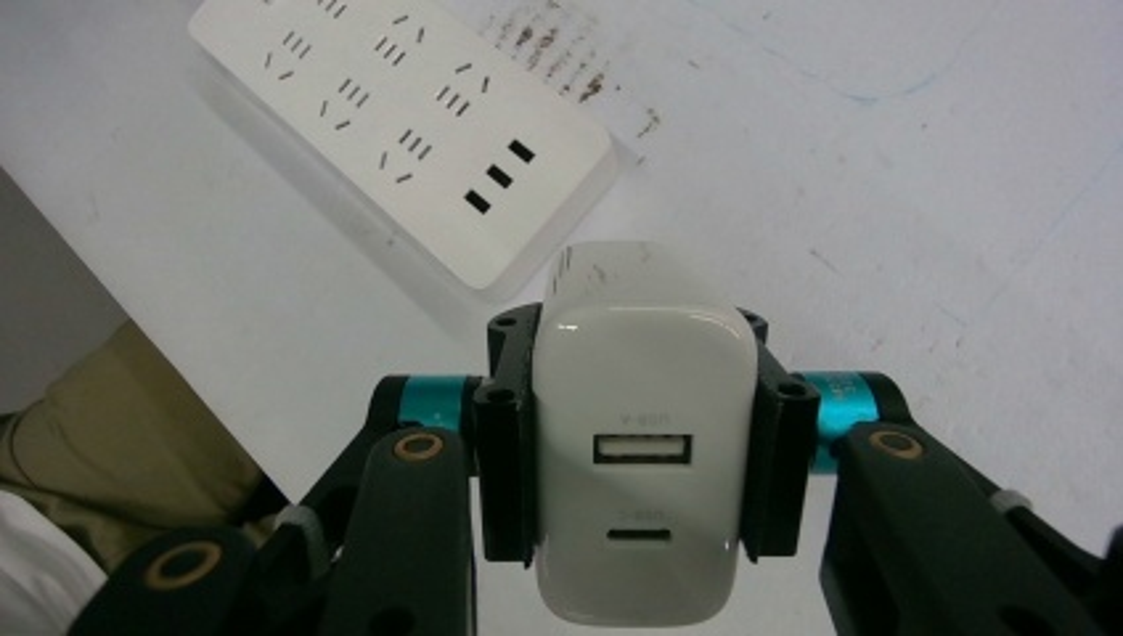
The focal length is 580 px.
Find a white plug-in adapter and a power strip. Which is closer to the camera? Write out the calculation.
White plug-in adapter: at (644, 343), depth ≈ 7.6 cm
Power strip: at (480, 160), depth ≈ 24.2 cm
Depths: 7.6 < 24.2
Closer to the camera: white plug-in adapter
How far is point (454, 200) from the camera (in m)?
0.242
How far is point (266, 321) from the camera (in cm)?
28.2
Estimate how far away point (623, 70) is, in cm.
26.8
